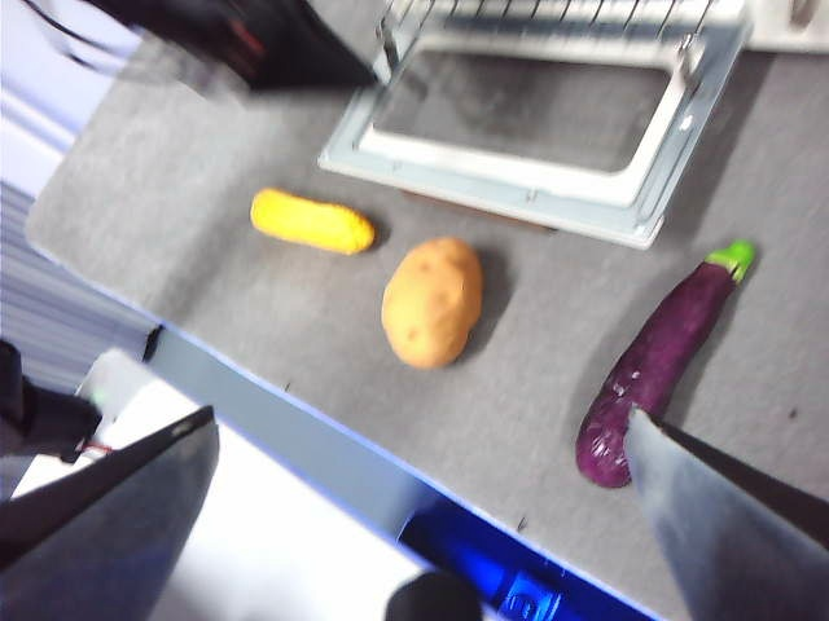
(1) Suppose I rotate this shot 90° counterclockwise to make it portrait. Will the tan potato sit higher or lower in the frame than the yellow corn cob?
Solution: higher
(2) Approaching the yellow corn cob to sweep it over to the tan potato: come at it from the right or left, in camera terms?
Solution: left
